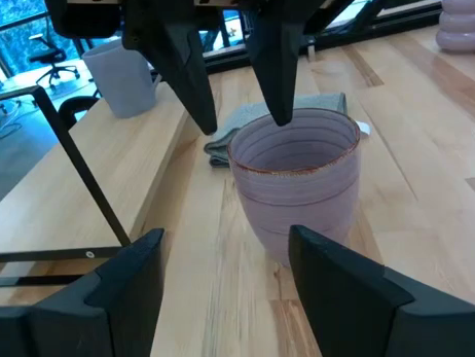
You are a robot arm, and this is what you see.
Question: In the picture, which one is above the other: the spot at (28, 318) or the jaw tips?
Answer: the jaw tips

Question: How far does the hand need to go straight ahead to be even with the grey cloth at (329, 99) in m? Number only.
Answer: 0.351

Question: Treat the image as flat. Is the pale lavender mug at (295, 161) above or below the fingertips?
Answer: above

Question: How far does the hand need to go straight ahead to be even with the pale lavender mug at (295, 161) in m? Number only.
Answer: 0.167

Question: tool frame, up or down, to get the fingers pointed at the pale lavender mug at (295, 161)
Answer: down

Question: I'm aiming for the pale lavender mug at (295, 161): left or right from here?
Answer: right

